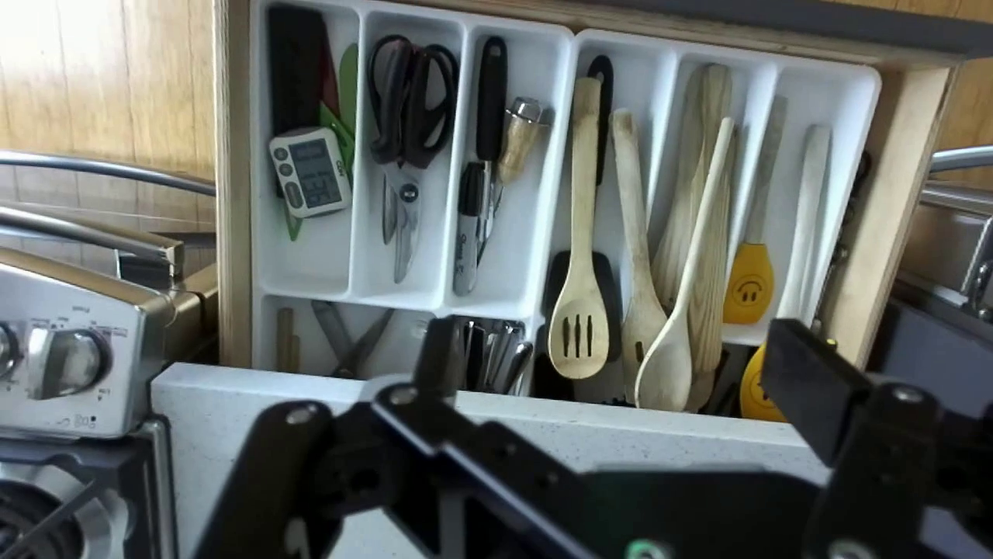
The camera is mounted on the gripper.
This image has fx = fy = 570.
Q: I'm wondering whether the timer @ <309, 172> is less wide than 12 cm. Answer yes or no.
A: Yes.
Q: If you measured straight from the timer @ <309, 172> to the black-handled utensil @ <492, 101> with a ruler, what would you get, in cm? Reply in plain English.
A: Looks like 18.9 cm.
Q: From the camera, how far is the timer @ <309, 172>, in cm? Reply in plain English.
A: Approximately 55.2 cm.
